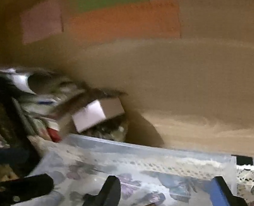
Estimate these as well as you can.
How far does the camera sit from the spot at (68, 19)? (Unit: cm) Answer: 34.1 centimetres
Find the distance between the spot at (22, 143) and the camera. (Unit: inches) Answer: 12.5 inches
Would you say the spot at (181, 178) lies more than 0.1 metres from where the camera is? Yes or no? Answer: yes
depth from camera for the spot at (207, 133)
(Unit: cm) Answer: 31.9 centimetres
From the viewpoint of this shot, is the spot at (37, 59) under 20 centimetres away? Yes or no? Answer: no
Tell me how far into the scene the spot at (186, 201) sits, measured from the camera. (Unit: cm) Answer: 22.3 centimetres
